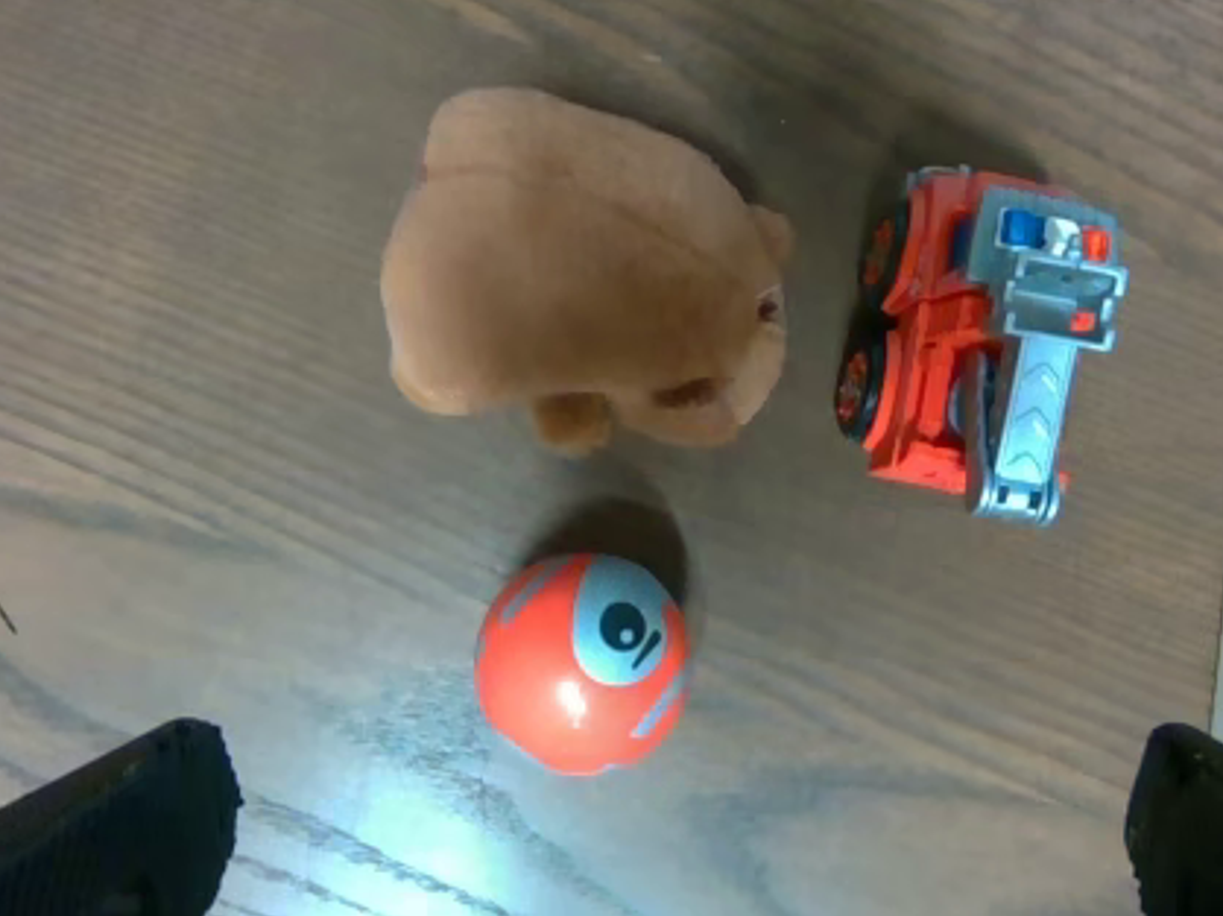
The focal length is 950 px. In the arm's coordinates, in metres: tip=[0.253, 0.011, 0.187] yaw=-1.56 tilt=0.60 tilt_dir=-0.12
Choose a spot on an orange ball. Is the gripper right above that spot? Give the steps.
Orange ball: at (580, 659)
Where the gripper would land: (607, 649)
Error right in the image ≈ -0.007 m
Error up in the image ≈ -0.003 m
Image right, in the arm's axes = (cos(yaw), sin(yaw)) = (cos(-1.56), sin(-1.56)) = (0.011, -1.000)
Image up, in the arm's axes = (-sin(yaw), cos(yaw)) = (1.000, 0.011)
Move = error right × image right + error up × image up = -0.007 × (0.011, -1.000) + (-0.003) × (1.000, 0.011) = (-0.003, 0.007) m
Target = tip + move = (0.253, 0.011) + (-0.003, 0.007) = (0.250, 0.018) m
Distance to move = √((-0.003)² + 0.007²) = 0.008 m
Lined up (within 0.02 m)? 0.008 < 0.02, so yes
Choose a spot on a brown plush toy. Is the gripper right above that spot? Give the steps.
Brown plush toy: at (586, 258)
Where the gripper would land: (607, 649)
Error right in the image ≈ -0.008 m
Error up in the image ≈ 0.088 m
Image right, in the arm's axes = (cos(yaw), sin(yaw)) = (cos(-1.56), sin(-1.56)) = (0.011, -1.000)
Image up, in the arm's axes = (-sin(yaw), cos(yaw)) = (1.000, 0.011)
Move = error right × image right + error up × image up = -0.008 × (0.011, -1.000) + 0.088 × (1.000, 0.011) = (0.088, 0.009) m
Target = tip + move = (0.253, 0.011) + (0.088, 0.009) = (0.341, 0.020) m
Distance to move = √(0.088² + 0.009²) = 0.088 m
Lined up (within 0.02 m)? 0.088 ≥ 0.02, so no
